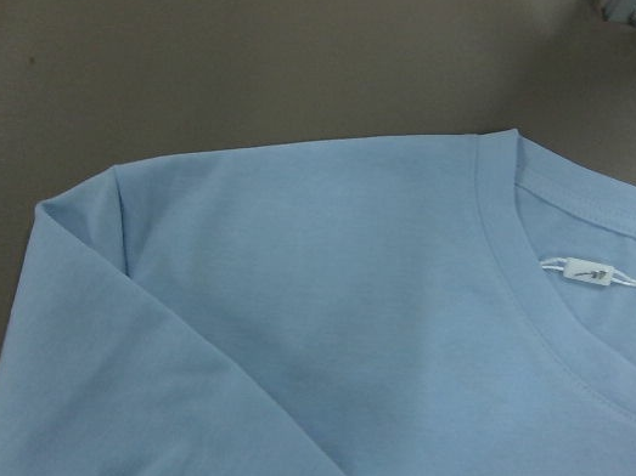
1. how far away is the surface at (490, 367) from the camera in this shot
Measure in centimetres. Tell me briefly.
The camera is separated from the surface at (490, 367) by 20.8 centimetres.
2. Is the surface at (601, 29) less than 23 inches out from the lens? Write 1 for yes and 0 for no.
1
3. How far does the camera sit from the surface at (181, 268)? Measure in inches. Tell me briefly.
Relative to the camera, the surface at (181, 268) sits at a depth of 8.6 inches.
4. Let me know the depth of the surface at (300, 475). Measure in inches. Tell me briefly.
Looking through the camera, the surface at (300, 475) is about 7.1 inches away.
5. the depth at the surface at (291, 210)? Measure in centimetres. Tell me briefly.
The depth of the surface at (291, 210) is 22.8 centimetres.
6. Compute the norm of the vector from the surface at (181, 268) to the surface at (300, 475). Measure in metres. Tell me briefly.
The estimated distance from the surface at (300, 475) to the surface at (181, 268) is 0.087 metres.
